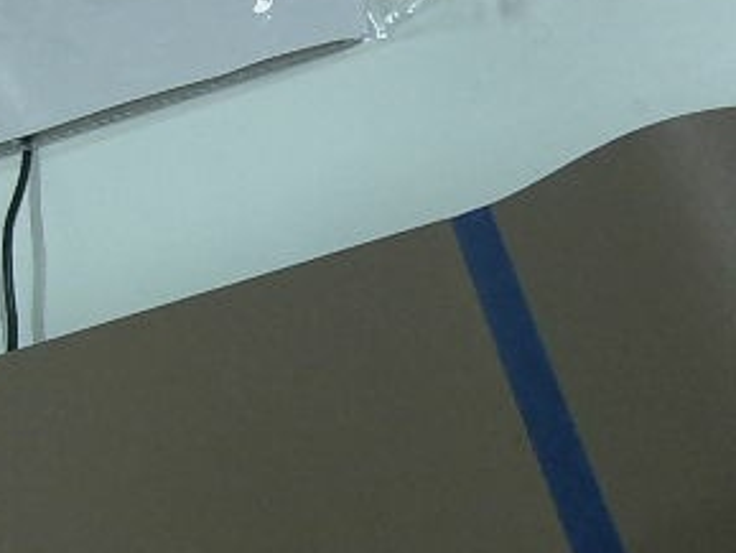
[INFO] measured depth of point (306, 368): 28.1 centimetres.
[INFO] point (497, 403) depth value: 26.8 centimetres.
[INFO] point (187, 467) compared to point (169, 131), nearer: Point (187, 467).
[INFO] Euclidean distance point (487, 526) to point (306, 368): 5.8 centimetres.
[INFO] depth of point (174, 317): 29.6 centimetres.
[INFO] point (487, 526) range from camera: 25.3 centimetres.
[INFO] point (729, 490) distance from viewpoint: 24.9 centimetres.
